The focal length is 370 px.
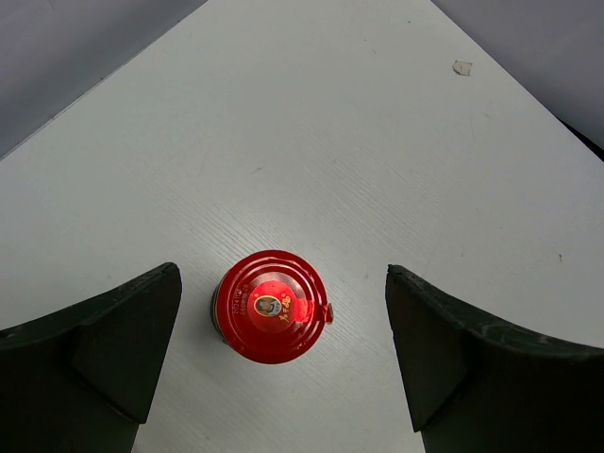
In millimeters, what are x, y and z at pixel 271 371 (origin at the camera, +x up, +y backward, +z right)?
(-128, -335, -21)

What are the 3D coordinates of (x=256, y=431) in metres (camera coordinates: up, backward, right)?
(-0.176, -0.321, -0.034)

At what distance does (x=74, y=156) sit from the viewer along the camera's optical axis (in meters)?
0.332

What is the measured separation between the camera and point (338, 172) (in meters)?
0.396

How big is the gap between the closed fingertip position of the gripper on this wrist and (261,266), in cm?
7.0

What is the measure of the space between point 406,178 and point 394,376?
0.688ft

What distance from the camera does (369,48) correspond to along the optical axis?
1.450ft

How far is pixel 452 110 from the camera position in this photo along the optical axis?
17.85 inches

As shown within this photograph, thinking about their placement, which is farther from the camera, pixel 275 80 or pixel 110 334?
pixel 275 80

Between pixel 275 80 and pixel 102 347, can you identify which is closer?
pixel 102 347

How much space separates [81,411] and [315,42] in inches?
17.05

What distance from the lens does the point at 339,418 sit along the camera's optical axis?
1.118 feet

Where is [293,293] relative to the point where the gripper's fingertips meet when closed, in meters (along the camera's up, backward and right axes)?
(-0.020, -0.069, 0.004)

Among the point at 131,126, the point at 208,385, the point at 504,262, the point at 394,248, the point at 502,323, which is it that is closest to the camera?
the point at 502,323

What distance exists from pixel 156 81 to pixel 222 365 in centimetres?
28.1

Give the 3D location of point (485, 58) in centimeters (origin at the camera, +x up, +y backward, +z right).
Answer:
(22.7, -48.7, 25.3)

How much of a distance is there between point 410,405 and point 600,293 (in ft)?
1.562

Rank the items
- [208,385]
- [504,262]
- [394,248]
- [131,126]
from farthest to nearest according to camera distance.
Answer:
[504,262] > [394,248] > [131,126] > [208,385]

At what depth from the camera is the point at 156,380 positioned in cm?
12.6

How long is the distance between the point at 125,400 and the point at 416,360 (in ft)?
0.279

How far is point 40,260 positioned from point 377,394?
325mm

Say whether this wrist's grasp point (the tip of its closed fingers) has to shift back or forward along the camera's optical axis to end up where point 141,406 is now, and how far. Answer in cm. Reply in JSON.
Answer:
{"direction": "back", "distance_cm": 3.6}

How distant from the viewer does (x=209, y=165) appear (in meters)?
0.362

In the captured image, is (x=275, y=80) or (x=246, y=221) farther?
(x=275, y=80)

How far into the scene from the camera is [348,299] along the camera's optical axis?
368mm

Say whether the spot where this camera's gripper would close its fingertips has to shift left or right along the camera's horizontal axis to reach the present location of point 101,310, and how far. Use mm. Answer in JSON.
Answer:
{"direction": "left", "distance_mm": 44}

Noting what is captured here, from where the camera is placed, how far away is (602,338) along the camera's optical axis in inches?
17.16
